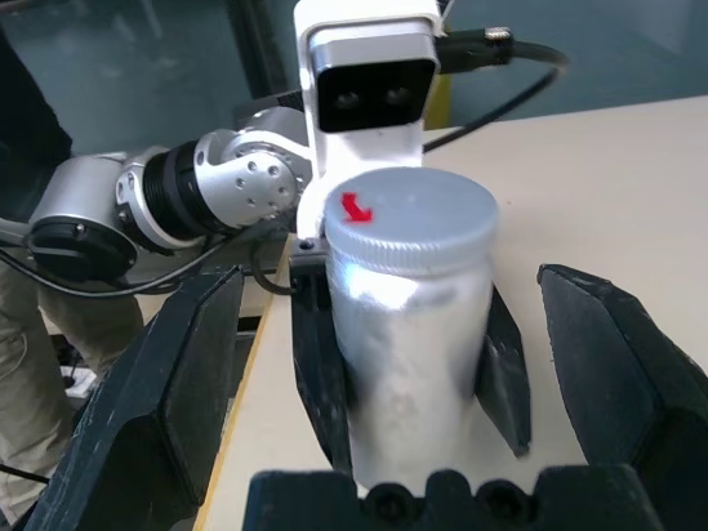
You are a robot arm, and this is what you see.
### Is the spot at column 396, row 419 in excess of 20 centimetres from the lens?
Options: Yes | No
No

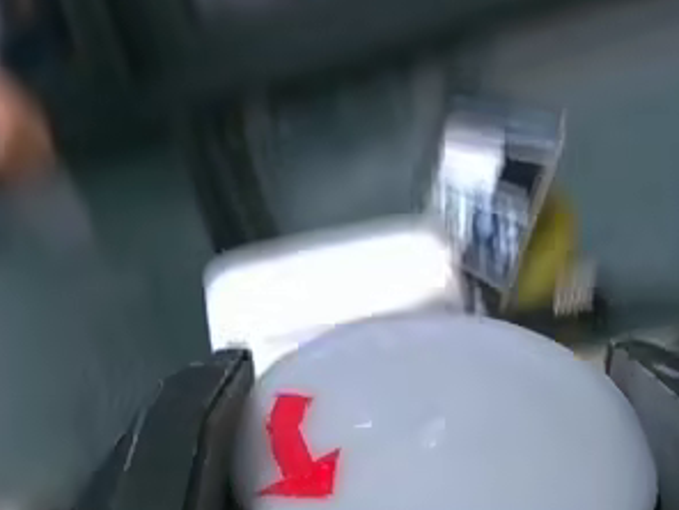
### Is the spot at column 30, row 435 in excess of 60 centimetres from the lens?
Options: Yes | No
Yes

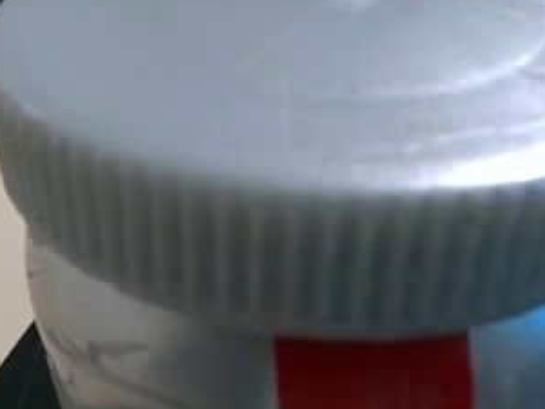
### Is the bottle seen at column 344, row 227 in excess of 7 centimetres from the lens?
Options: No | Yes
No

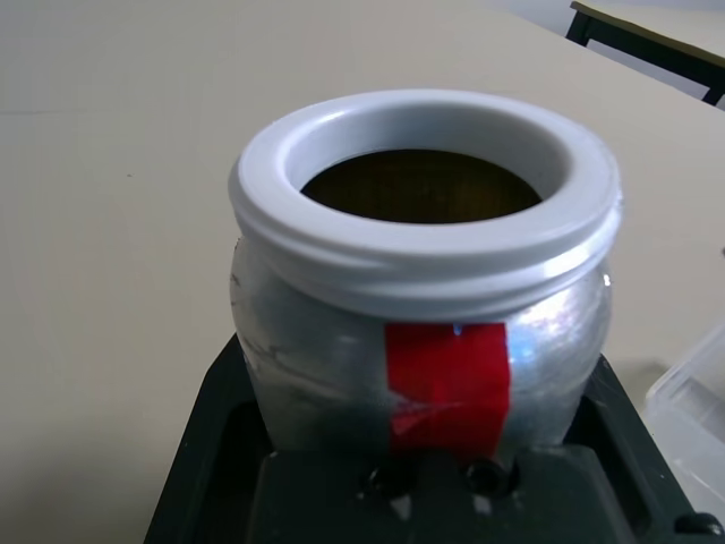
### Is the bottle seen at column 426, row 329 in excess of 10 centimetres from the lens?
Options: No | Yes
No

